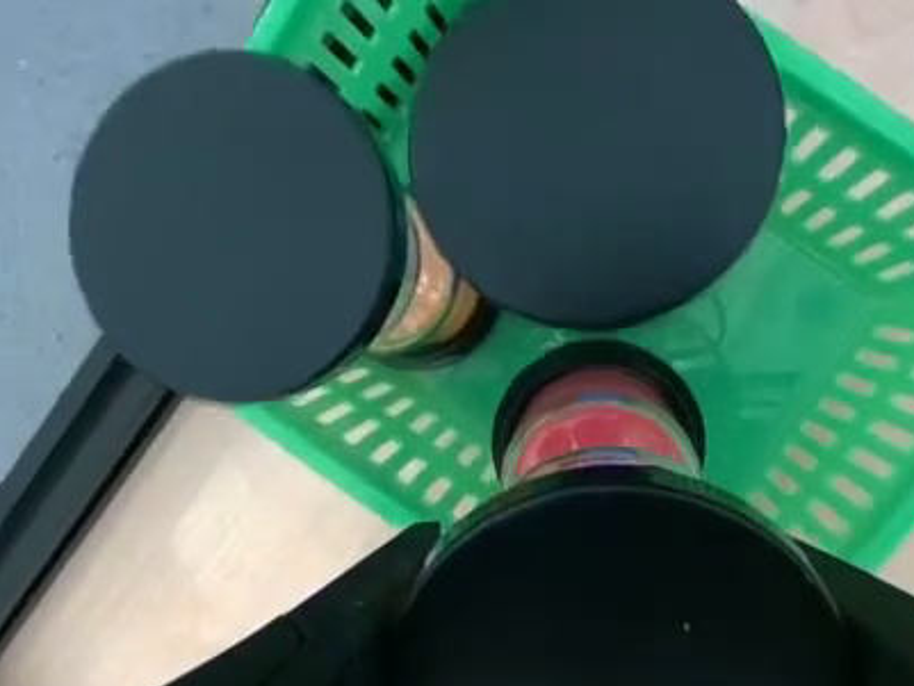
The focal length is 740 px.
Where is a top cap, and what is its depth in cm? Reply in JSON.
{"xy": [238, 226], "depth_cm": 9.4}
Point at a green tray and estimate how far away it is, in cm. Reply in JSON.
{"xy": [906, 297], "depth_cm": 16.6}
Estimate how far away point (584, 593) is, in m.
0.068
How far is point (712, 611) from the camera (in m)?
0.067
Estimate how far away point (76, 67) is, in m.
0.857
